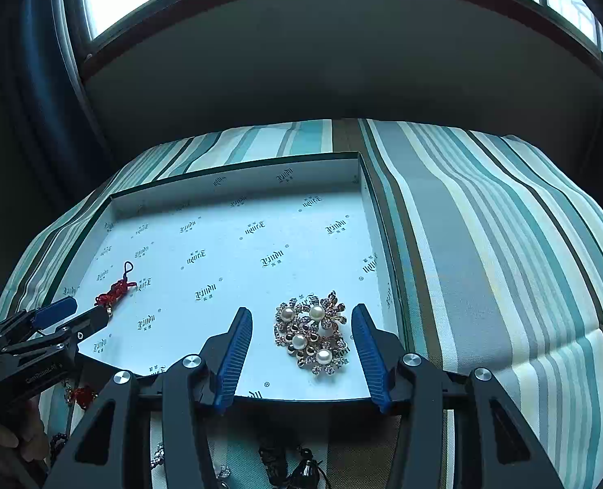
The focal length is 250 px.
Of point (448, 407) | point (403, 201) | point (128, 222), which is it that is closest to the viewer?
point (448, 407)

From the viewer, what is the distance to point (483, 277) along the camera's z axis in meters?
0.157

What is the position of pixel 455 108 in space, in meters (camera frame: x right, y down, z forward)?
(0.444, -0.399, 0.543)

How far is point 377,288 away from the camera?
0.547 feet

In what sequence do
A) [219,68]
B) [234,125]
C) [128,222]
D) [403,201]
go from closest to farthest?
[403,201] → [128,222] → [219,68] → [234,125]

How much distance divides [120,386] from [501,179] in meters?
0.406

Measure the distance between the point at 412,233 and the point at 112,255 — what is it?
1.054 ft

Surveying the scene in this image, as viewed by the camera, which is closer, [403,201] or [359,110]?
[403,201]

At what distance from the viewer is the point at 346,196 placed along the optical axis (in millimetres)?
238

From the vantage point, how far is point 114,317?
0.175m

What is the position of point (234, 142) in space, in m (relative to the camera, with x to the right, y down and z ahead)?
(-0.112, -0.172, 0.385)

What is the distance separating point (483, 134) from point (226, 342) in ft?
1.813

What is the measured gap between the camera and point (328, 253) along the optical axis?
0.637 ft

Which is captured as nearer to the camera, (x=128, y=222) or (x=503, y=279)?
(x=503, y=279)

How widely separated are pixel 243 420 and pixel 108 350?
0.138 meters

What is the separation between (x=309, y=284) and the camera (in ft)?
0.582

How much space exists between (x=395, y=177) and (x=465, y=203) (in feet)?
0.274

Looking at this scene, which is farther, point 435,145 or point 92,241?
point 435,145

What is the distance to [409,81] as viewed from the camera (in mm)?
523

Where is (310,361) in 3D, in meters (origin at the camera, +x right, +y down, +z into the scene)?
(0.005, 0.069, 0.135)

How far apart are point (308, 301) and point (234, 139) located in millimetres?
340

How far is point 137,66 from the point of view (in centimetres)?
50.7

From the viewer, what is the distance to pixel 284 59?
52.3cm
